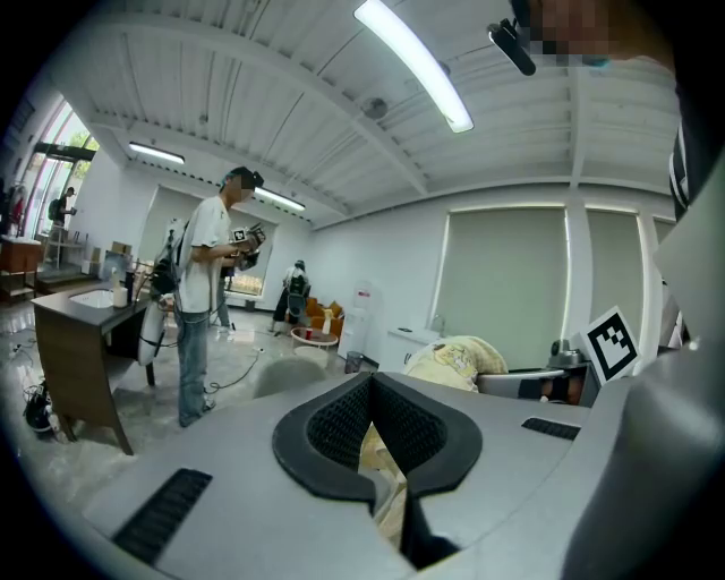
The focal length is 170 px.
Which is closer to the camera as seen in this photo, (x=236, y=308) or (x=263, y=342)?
(x=263, y=342)

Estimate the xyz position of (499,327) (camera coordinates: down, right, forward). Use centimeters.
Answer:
(42.9, 148.7, 160.1)

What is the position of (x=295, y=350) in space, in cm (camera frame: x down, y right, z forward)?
(77.7, -89.1, 201.5)

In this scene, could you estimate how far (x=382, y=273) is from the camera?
9.172 ft

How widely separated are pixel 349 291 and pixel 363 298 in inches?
25.42

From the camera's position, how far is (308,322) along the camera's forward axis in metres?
2.956

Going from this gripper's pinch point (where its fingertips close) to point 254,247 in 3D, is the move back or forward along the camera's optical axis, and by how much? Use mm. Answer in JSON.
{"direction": "forward", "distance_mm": 723}

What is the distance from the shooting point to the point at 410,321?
230.7cm

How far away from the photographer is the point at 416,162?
1.862 m

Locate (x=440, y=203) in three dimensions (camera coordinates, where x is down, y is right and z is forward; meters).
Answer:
(-1.302, 1.125, 2.302)

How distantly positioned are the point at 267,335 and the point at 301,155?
9.644ft

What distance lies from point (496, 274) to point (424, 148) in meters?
1.700

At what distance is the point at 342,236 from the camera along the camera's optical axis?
3.766 meters

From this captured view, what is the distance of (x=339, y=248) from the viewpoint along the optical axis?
12.307ft

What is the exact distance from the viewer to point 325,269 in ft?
13.025

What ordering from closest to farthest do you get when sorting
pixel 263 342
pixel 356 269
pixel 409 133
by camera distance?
1. pixel 409 133
2. pixel 263 342
3. pixel 356 269

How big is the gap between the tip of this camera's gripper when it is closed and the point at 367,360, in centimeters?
275.7

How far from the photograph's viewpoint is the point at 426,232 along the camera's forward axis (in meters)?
2.380

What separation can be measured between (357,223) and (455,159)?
7.421 ft

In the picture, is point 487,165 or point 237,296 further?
point 237,296

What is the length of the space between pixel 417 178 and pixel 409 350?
82.91 inches

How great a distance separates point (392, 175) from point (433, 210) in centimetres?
80.2

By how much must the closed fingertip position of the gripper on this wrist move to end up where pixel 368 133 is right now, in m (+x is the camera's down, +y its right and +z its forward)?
(-1.588, 0.025, 1.220)

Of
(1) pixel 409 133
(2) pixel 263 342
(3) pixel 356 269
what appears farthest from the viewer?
(3) pixel 356 269

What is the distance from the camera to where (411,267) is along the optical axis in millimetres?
2450

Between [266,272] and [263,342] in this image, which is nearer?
[263,342]

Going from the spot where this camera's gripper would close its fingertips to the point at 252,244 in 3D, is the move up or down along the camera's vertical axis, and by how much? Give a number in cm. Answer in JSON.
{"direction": "up", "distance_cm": 30.1}
